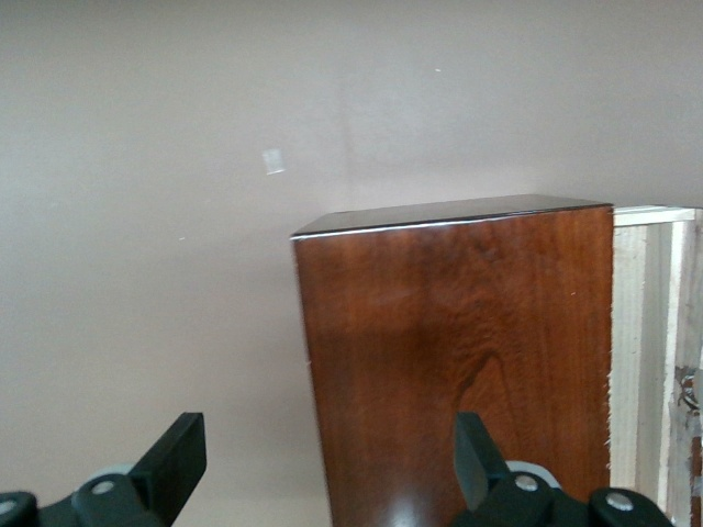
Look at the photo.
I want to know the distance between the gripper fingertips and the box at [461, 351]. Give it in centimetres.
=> 22.0 cm
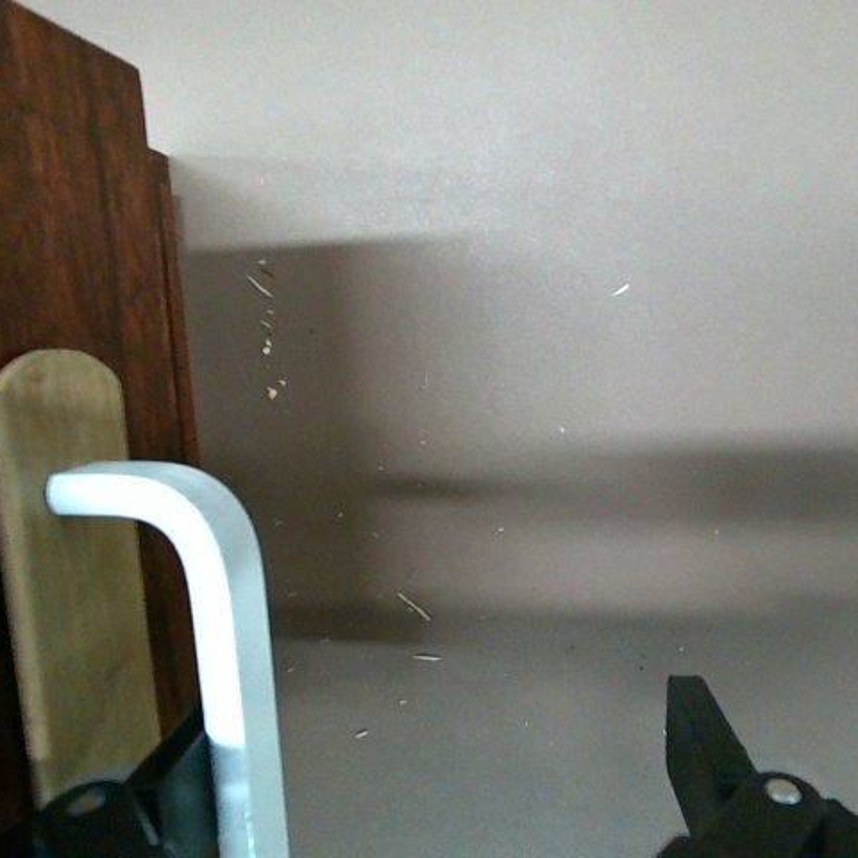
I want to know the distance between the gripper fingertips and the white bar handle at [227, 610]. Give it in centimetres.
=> 6.7 cm
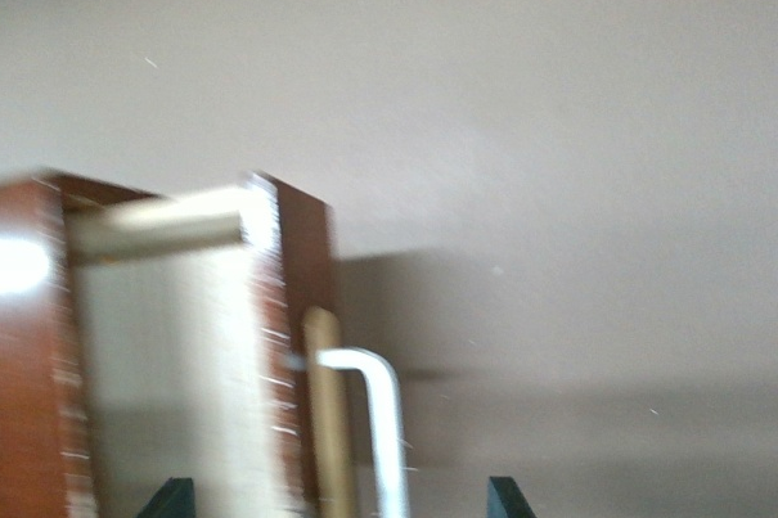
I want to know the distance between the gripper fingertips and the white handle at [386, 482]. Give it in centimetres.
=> 8.2 cm
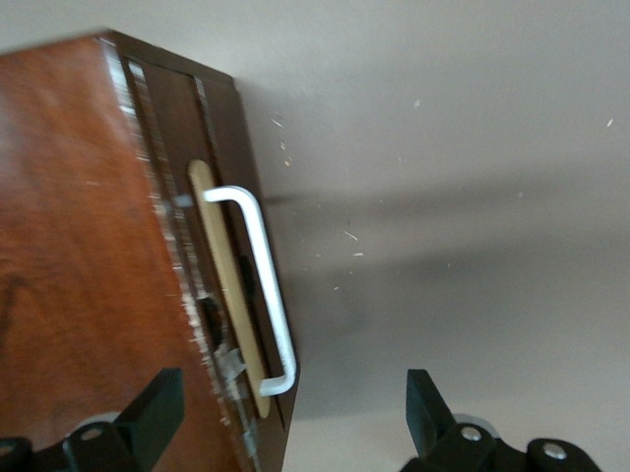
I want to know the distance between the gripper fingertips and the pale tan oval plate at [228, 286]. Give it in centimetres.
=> 11.7 cm
